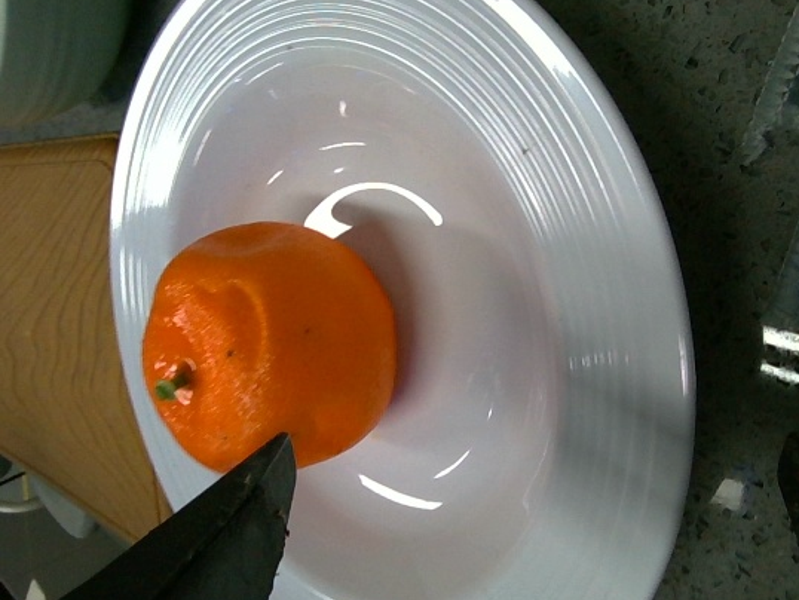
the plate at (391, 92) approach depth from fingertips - 9 cm.
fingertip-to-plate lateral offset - 3 cm left.
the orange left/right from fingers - 6 cm left.
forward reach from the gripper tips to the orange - 5 cm.
